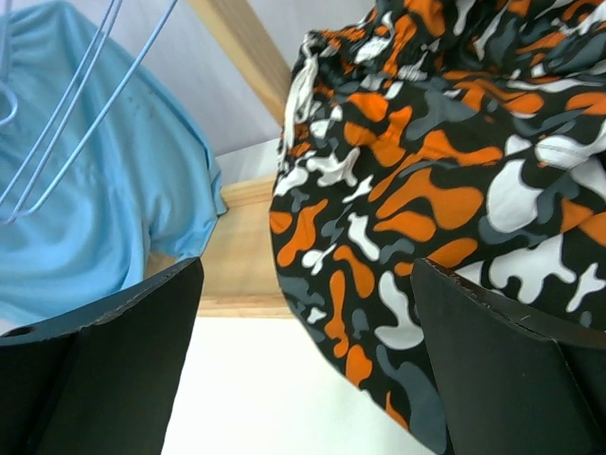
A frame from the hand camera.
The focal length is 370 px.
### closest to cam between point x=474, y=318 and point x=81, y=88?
point x=474, y=318

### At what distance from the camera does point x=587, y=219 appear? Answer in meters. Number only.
0.209

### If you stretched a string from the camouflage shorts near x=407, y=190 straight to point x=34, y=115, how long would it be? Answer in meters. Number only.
0.508

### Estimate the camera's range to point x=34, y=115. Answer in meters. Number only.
0.474

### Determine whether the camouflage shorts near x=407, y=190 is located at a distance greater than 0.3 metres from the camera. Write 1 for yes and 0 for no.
0

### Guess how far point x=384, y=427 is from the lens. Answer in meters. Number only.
0.383

